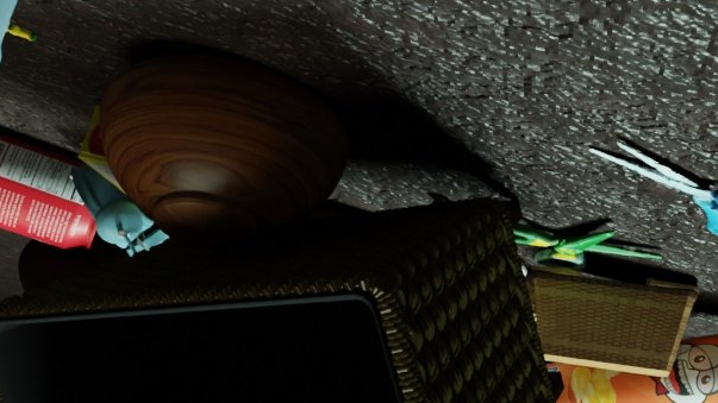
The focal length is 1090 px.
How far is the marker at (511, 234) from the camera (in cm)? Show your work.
Opposite edges: (428, 192), (526, 270)
Physical size across the view ≈ 8.9 cm
Size in pixels = sqrt((526 - 428)^2 + (270 - 192)^2) = 125 px
Depth = focal length * physical size / size in pixels = 1090 * 8.9 / 125 = 77.6 cm
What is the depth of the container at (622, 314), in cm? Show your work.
Opposite edges: (527, 279), (696, 300)
Physical size across the view ≈ 11.9 cm
Size in pixels = sqrt((696 - 527)^2 + (300 - 279)^2) = 170 px
Depth = focal length * physical size / size in pixels = 1090 * 11.9 / 170 = 76.3 cm
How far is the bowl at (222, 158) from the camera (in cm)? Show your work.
Opposite edges: (100, 145), (348, 145)
Physical size across the view ≈ 14.4 cm
Size in pixels = 348 - 100 = 248 px
Depth = focal length * physical size / size in pixels = 1090 * 14.4 / 248 = 63.3 cm
